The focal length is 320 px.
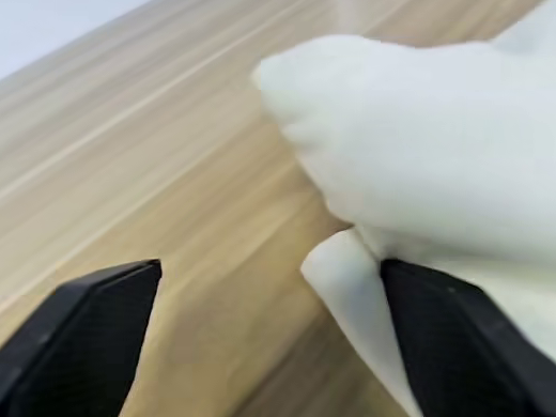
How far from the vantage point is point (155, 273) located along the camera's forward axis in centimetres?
9.0

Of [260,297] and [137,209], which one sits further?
[137,209]

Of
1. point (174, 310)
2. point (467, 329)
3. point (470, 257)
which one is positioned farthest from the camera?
point (174, 310)

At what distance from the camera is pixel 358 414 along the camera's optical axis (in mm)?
82

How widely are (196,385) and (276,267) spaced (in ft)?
0.150

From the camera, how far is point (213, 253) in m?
0.125

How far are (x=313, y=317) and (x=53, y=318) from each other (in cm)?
6.9

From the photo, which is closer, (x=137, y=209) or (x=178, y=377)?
(x=178, y=377)

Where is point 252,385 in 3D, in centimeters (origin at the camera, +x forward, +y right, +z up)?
(9.1, -0.7, -5.2)

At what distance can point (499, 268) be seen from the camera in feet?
0.268

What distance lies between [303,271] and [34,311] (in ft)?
0.245

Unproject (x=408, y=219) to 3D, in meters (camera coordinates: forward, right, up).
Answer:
(0.093, 0.037, -0.003)

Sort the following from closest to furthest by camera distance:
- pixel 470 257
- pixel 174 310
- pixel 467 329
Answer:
pixel 467 329
pixel 470 257
pixel 174 310

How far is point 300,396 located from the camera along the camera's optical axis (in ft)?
0.286

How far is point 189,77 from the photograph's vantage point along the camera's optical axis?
0.850 ft

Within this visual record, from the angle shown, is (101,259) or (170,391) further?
(101,259)

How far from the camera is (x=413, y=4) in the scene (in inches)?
9.23

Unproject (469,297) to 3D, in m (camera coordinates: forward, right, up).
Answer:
(0.065, 0.038, -0.018)

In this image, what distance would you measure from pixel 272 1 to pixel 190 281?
0.319 metres

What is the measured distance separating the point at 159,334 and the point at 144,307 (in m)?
0.031

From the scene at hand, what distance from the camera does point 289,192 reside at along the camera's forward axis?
0.140 meters

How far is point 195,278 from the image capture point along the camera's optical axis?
120 mm

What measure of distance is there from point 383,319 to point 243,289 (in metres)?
0.047
